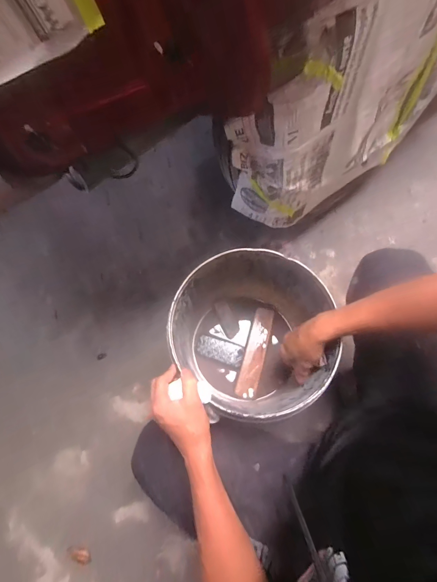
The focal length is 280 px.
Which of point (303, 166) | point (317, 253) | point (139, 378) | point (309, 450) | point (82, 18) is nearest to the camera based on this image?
point (82, 18)

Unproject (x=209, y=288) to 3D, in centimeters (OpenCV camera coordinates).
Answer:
(-2.4, -0.6, 72.7)

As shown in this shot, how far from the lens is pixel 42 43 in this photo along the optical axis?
0.924ft

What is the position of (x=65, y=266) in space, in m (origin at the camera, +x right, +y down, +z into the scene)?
(-0.507, -0.082, 0.927)

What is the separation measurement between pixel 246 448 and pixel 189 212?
0.73m

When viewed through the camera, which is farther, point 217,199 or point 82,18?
point 217,199

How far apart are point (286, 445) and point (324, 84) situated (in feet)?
2.08

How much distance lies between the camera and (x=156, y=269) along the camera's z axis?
92.3cm

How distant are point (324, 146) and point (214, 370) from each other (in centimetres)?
56.1

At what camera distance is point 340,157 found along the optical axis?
0.66 m

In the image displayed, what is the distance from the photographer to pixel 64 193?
100.1cm

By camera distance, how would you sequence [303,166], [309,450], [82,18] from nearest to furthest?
1. [82,18]
2. [309,450]
3. [303,166]

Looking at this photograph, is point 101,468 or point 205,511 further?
point 101,468

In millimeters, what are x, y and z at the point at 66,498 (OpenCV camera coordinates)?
(-392, 535, 721)

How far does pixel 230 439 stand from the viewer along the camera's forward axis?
0.52m

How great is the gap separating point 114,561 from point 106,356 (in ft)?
1.62

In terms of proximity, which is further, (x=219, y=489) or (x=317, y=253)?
(x=317, y=253)

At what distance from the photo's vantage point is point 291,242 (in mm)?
902

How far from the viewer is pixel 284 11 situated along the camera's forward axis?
1.084 ft

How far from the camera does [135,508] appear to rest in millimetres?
719

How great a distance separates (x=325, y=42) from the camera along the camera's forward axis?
1.368ft

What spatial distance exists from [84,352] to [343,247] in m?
0.89

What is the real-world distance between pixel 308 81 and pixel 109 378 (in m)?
0.83
